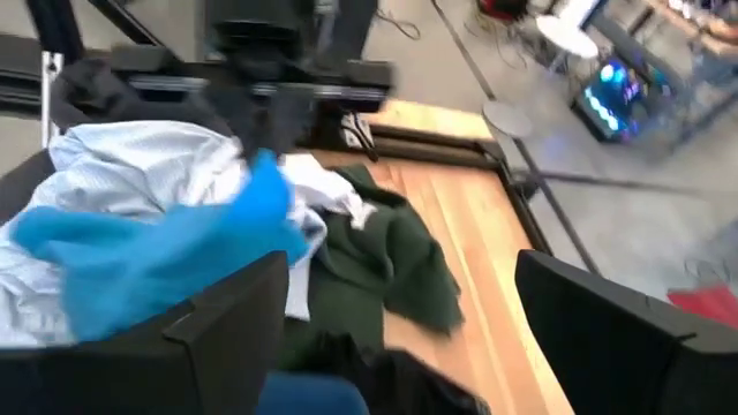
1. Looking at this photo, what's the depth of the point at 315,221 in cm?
Somewhere near 42.9 cm.
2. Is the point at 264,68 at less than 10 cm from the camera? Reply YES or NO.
NO
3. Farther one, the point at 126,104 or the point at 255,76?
The point at 126,104 is the more distant one.
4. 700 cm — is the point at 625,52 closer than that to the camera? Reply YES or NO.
YES
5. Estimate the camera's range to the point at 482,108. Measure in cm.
Maybe 264.5 cm.
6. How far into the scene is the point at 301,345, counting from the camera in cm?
41.2 cm or so.
